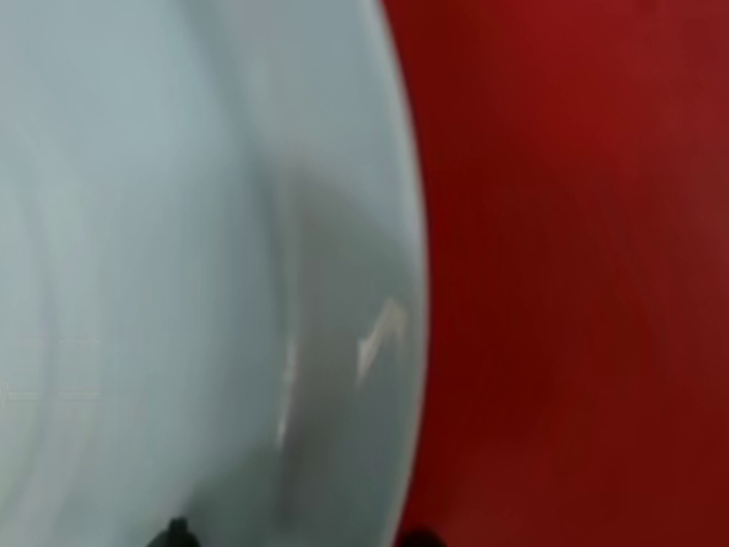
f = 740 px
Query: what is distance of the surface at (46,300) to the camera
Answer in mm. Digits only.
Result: 98
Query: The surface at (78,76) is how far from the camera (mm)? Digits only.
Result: 94
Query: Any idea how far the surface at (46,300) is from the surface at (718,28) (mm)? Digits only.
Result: 93
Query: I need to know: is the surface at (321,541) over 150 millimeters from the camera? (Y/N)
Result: N
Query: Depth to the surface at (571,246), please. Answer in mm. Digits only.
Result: 97
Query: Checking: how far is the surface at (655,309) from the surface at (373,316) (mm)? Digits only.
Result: 37
